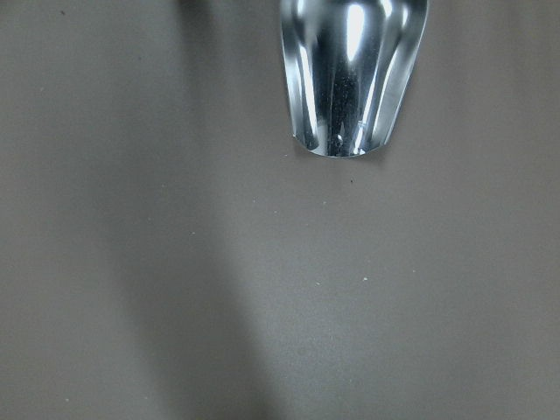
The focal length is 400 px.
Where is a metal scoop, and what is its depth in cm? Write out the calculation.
Position in the image: (351, 52)
Endpoints: (287, 78), (409, 78)
Size in the image = 409 - 287 = 122 px
True size ≈ 8.6 cm
Depth = focal length · true size / size in the image = 400 · 8.6 / 122 = 28.2 cm
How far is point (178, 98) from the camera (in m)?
0.31
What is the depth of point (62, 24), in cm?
30.1
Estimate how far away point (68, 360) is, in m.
0.33
